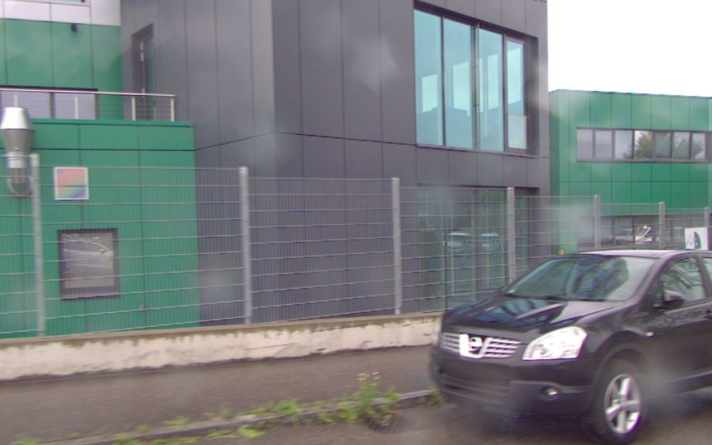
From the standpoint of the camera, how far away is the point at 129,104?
14106 mm

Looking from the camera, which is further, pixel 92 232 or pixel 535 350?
pixel 92 232

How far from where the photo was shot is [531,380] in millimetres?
5332

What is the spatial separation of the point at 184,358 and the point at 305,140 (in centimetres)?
616

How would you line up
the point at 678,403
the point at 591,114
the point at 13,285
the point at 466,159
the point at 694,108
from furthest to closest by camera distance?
the point at 694,108 → the point at 591,114 → the point at 466,159 → the point at 13,285 → the point at 678,403

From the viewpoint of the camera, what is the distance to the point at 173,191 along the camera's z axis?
45.7ft

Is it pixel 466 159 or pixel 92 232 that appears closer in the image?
pixel 92 232

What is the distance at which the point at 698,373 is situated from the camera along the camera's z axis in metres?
6.14

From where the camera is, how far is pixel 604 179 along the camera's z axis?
32.2 m

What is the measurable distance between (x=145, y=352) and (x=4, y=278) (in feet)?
23.2

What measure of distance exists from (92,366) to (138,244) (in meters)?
7.04

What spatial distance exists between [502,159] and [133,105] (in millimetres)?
9610

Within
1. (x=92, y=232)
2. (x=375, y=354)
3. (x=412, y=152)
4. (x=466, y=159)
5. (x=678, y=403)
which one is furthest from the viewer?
(x=466, y=159)

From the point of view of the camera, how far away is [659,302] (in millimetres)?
6064

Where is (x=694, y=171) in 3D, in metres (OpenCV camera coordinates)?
(16.87, -2.43, 34.76)

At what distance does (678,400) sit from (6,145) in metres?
11.8

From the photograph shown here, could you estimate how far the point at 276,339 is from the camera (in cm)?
821

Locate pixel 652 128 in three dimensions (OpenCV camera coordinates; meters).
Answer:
(16.80, -5.12, 39.38)

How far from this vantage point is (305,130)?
1269 centimetres

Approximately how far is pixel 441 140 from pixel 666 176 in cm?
2223

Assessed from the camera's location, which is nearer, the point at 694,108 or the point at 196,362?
the point at 196,362

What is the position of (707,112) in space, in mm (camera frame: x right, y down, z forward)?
(17549, -5280, 35054)

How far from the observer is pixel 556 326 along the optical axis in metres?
5.42
